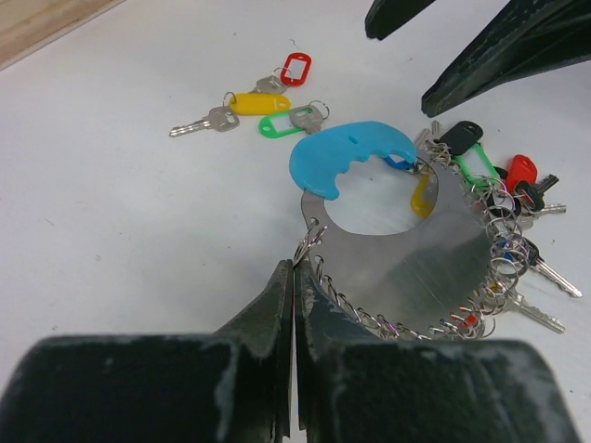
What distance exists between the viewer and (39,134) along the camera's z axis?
26.2 centimetres

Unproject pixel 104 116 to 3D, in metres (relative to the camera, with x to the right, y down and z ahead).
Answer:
(-0.145, -0.080, 0.276)

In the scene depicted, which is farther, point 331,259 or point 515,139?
point 515,139

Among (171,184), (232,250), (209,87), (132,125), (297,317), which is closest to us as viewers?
(297,317)

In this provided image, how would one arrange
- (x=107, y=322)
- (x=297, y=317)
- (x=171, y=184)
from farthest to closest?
(x=171, y=184) > (x=107, y=322) > (x=297, y=317)

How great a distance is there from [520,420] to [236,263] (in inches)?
7.76

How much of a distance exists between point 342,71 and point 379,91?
0.039m

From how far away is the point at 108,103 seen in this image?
28.3 centimetres

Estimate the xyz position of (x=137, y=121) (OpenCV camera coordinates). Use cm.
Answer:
(-12.0, -7.6, 27.6)

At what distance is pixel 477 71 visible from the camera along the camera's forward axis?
4.51 inches

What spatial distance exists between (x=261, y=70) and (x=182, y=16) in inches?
4.44

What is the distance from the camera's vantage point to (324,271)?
0.152 m

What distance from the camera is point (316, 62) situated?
328mm

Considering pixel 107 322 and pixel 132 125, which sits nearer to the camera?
pixel 107 322

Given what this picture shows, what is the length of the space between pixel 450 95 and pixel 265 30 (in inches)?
11.15

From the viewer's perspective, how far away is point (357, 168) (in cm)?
26.4

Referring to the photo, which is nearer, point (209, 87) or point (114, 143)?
point (114, 143)

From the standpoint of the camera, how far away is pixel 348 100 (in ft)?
0.995

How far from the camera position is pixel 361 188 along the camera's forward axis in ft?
0.834

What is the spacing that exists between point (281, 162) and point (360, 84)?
114 mm

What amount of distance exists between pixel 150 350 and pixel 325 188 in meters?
0.143

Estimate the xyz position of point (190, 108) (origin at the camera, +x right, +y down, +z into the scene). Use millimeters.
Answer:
(-83, -89, 286)

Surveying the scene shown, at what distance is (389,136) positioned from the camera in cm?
22.3
